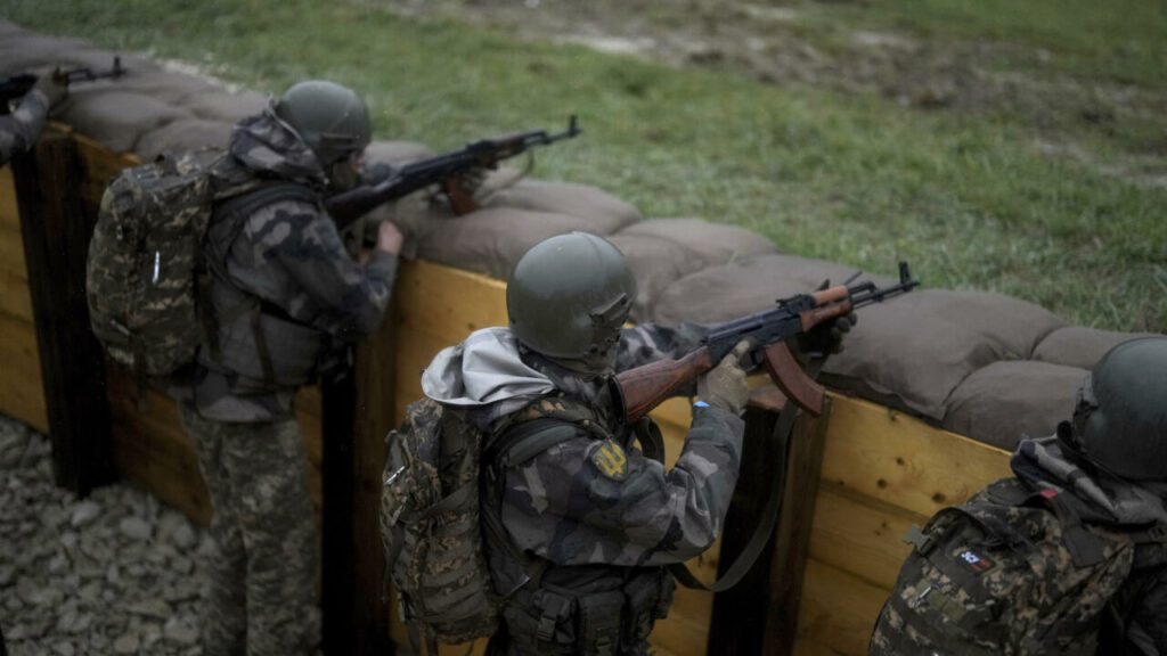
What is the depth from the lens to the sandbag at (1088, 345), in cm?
339.3
